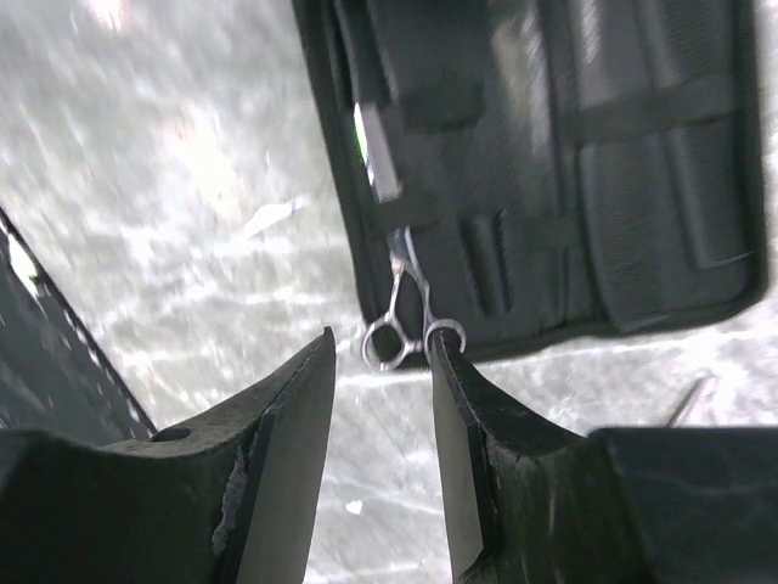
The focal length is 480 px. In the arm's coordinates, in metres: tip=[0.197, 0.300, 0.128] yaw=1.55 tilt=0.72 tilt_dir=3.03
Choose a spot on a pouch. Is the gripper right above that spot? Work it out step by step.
Pouch: pixel (546, 169)
Going straight down, the gripper lands at: (376, 289)
Gap right in the image ≈ 0.091 m
Gap up in the image ≈ 0.064 m
Image right, in the arm's axes = (cos(yaw), sin(yaw)) = (cos(1.55), sin(1.55)) = (0.021, 1.000)
Image up, in the arm's axes = (-sin(yaw), cos(yaw)) = (-1.000, 0.021)
Move = gap right * image right + gap up * image up = 0.091 * (0.021, 1.000) + 0.064 * (-1.000, 0.021) = (-0.062, 0.092) m
Goal = tip + move = (0.197, 0.300) + (-0.062, 0.092) = (0.135, 0.392) m
Length of the move = sqrt((-0.062)^2 + 0.092^2) = 0.111 m
Lined up (within 0.02 m)? 0.111 >= 0.02, so no
